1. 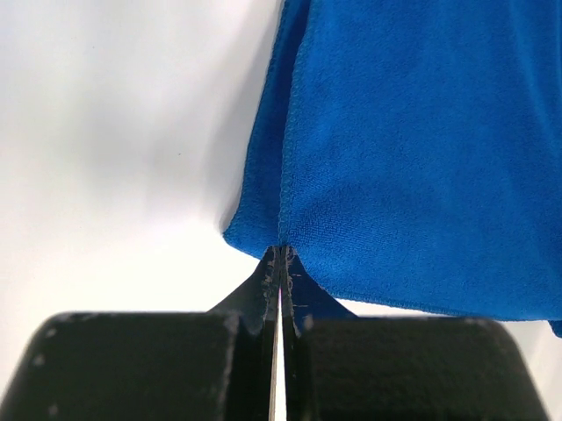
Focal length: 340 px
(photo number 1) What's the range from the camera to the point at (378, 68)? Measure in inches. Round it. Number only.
8

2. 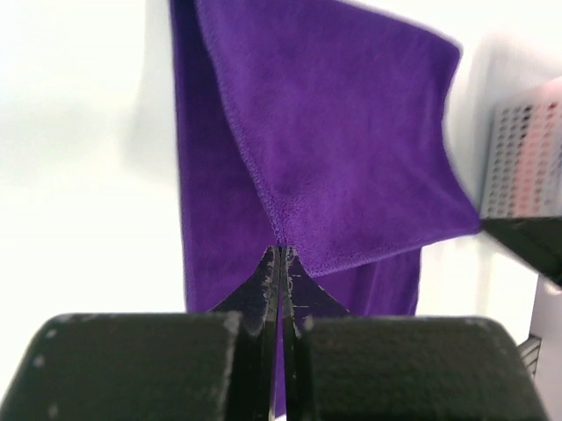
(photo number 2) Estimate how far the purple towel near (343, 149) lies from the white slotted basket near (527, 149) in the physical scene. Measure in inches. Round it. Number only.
10

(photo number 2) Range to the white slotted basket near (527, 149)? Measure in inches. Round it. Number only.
16

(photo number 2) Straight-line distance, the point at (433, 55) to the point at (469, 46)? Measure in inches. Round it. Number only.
3

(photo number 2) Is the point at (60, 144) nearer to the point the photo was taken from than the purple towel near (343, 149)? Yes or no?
yes

